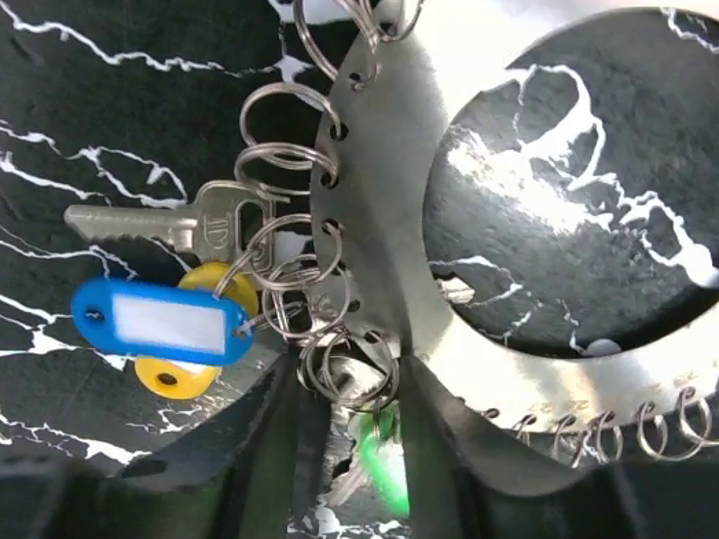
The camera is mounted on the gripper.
> In three-dimensional space, how far apart are the spot at 360,208 and the spot at 352,277? No need to be exact.
About 0.02 m
> In three-dimensional space, how far apart are the spot at 87,161 and the spot at 536,153? No need to be exact.
About 0.11 m
> In three-dimensional space, how far apart are the spot at 153,426 and the spot at 718,425? No need to be exact.
About 0.17 m
> Which one's nearer, the spot at 536,153 or the spot at 718,425?
The spot at 536,153
> Please tell me the depth of the spot at 59,347 as seen from the camera. No need to be exact.
About 0.15 m
> Distance of the spot at 360,208 from the lens? No need to be exact.
About 0.13 m
